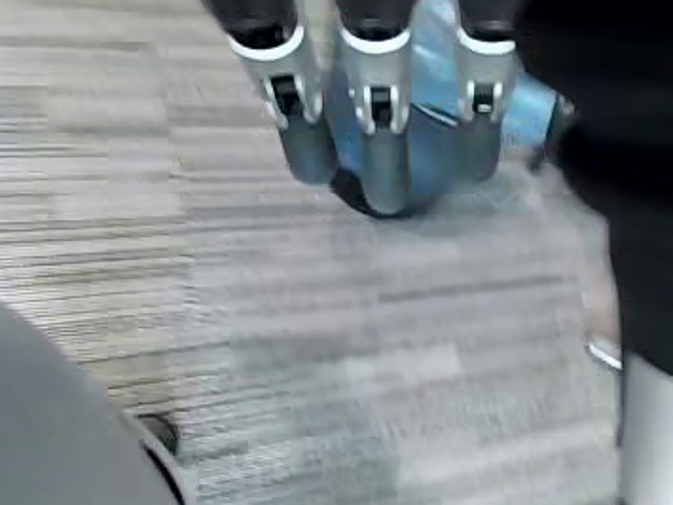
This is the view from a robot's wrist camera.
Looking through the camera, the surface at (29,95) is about 64.0 cm away.
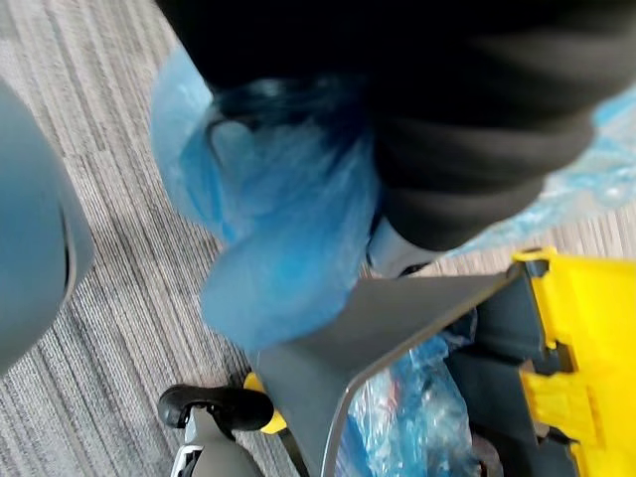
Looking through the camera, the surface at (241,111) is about 8.0 cm away.
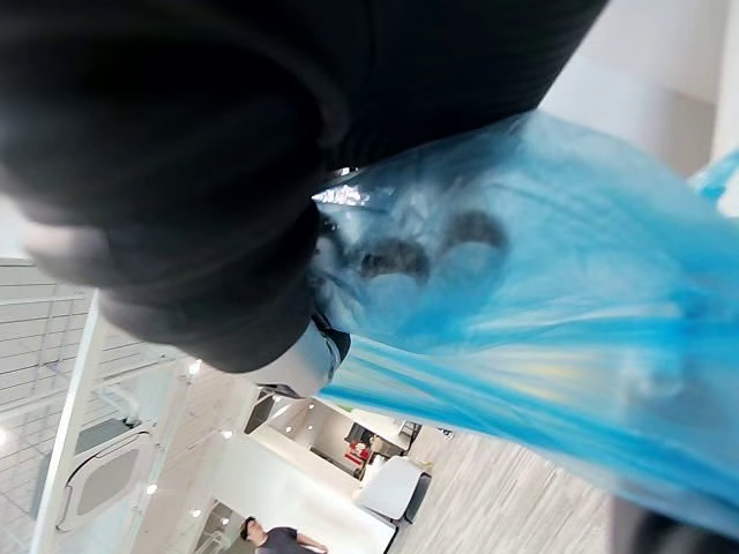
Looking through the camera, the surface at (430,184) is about 8.1 cm away.
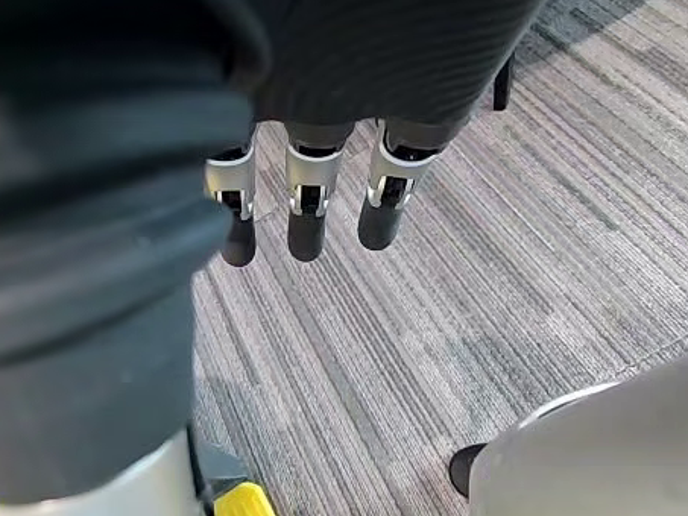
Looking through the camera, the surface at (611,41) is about 72.2 cm away.
